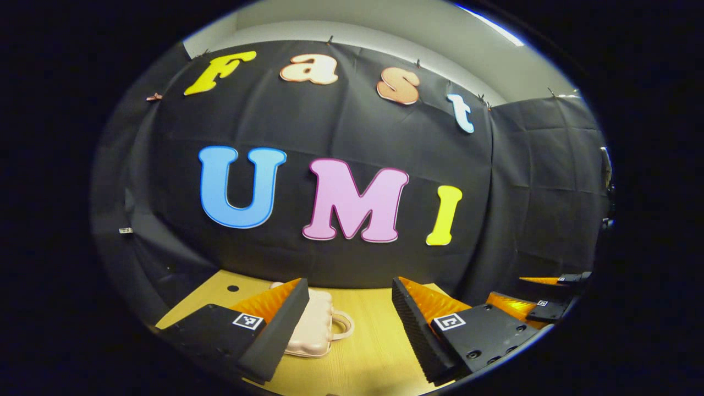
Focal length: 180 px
Prompt: How far off is the point at x=344, y=89 from whoever took this picture? Tell me briefly.
Response: Around 556 millimeters.

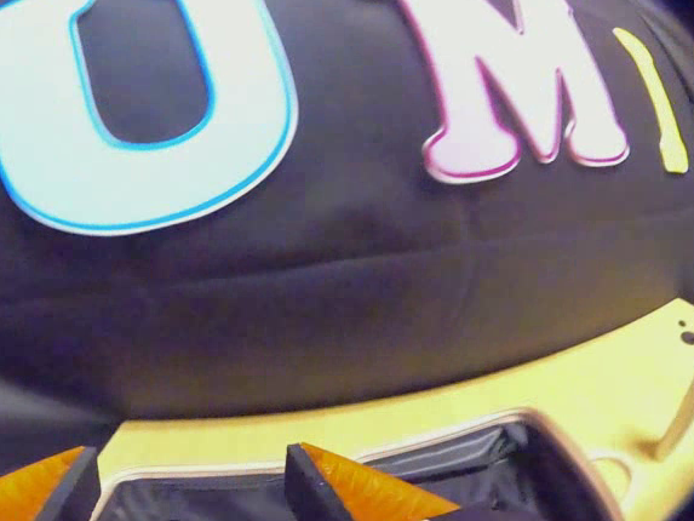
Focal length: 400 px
Prompt: How far off is the point at x=22, y=152 from whoever took this picture? Tell me briefly.
Response: Around 245 millimeters.

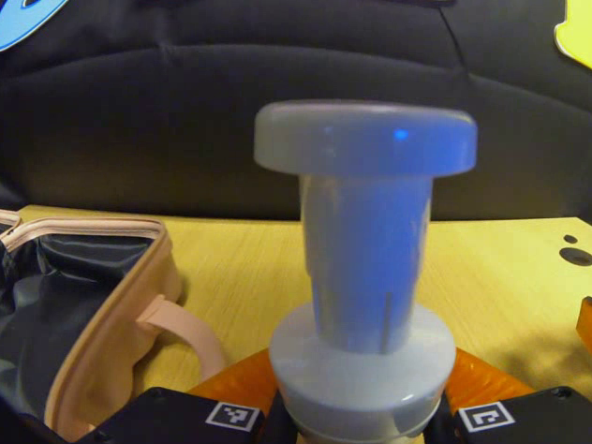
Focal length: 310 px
Prompt: How far off is the point at x=484, y=25 from whoever took this picture? Tell me briefly.
Response: Around 223 millimeters.

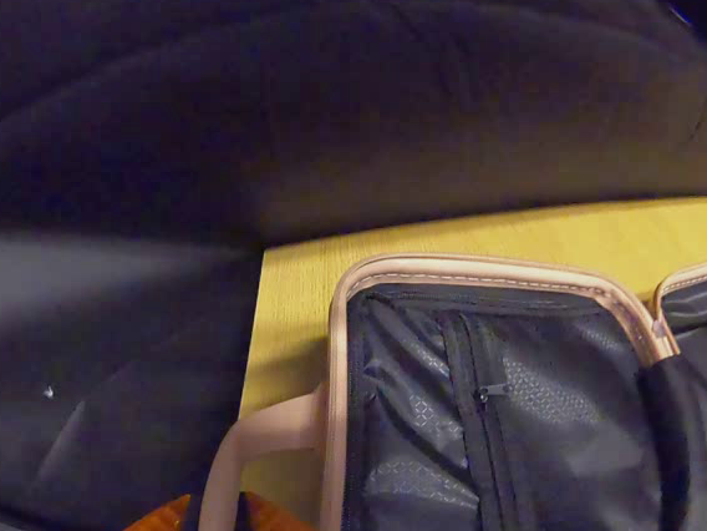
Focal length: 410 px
Prompt: How far off is the point at x=435, y=64 from whoever took this picture? Tell me briefly.
Response: Around 228 millimeters.

